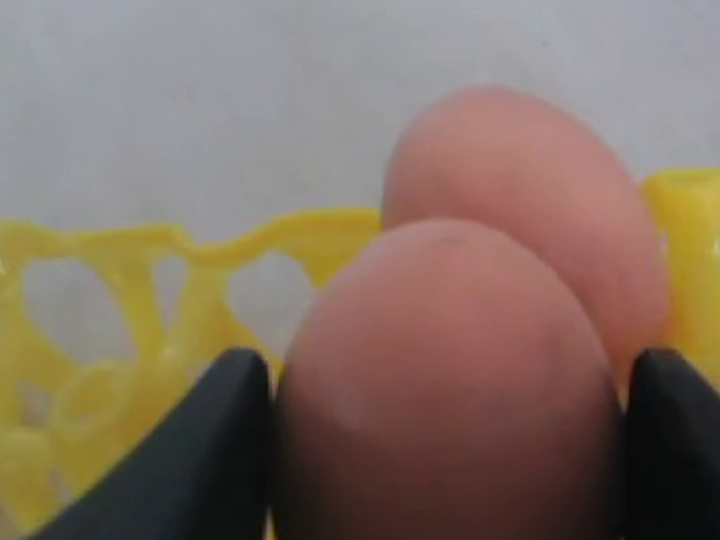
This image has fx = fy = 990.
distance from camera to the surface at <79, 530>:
8 cm
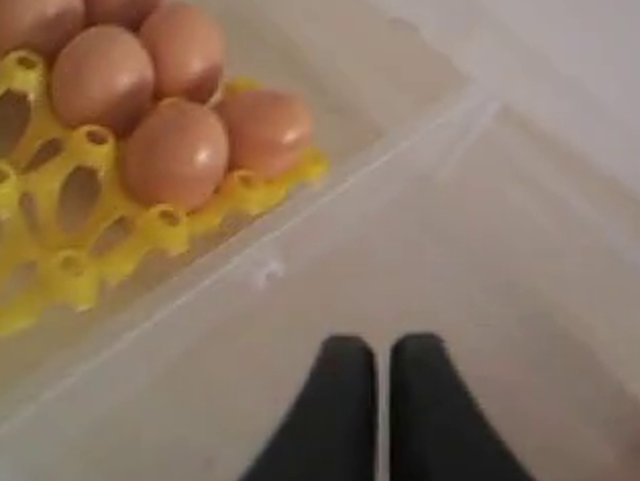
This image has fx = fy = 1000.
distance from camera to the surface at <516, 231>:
58 cm
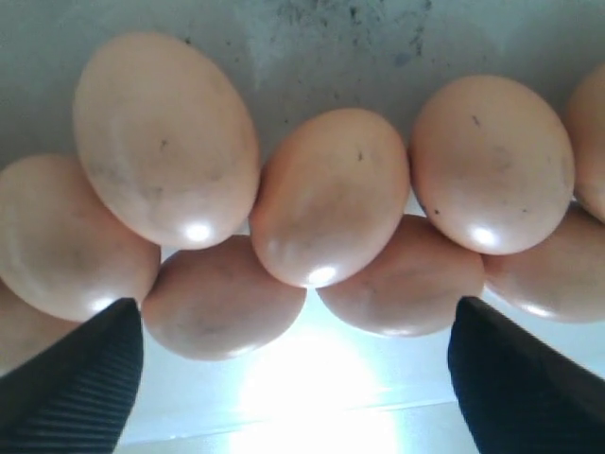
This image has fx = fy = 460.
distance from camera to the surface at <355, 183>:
12 cm
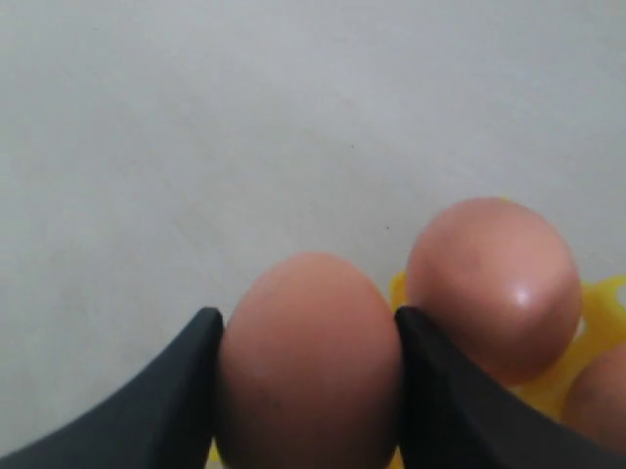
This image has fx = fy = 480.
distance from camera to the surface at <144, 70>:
34 cm
